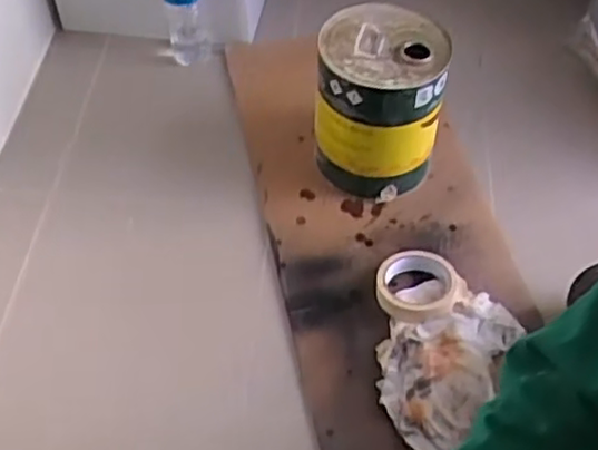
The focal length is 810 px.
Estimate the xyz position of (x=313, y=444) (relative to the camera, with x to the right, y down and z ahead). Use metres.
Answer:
(0.016, 0.240, 0.884)

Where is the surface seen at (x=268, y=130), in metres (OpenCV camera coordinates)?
(-0.042, -0.133, 1.136)

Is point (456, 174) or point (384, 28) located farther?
point (456, 174)

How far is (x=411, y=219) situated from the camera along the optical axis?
3.490 ft

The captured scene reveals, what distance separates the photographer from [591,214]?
1.095 metres

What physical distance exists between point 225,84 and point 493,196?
1.485 feet

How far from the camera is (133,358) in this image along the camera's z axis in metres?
0.899

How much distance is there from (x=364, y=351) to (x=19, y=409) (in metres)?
0.370

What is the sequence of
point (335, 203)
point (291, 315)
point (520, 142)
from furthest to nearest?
point (520, 142)
point (335, 203)
point (291, 315)

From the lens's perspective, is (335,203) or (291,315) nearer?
(291,315)

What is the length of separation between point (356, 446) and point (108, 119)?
2.087ft

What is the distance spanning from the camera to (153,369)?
0.902 meters

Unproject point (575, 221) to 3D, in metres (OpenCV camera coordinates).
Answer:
(0.381, -0.005, 1.094)

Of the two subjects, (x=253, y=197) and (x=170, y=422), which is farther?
(x=253, y=197)

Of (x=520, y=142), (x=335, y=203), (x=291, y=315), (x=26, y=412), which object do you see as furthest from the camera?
(x=520, y=142)

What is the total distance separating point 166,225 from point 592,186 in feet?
1.942

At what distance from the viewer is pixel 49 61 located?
1275 mm

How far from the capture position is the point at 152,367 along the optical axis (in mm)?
902

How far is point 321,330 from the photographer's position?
937 millimetres

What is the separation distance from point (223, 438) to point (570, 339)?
0.564 m

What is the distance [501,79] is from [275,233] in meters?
0.473

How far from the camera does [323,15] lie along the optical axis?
1.448m

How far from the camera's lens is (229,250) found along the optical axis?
1.028m
